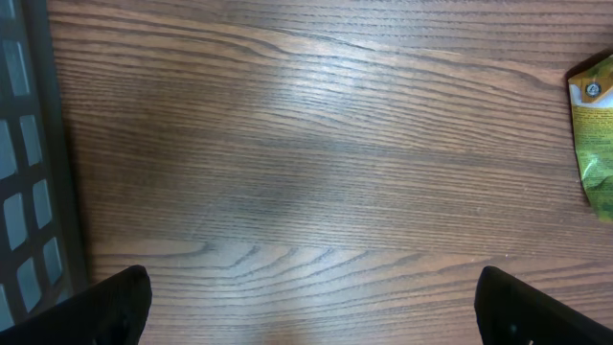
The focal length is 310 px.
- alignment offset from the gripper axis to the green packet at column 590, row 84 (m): 0.212 right; 0.030 up
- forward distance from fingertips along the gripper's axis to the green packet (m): 0.166
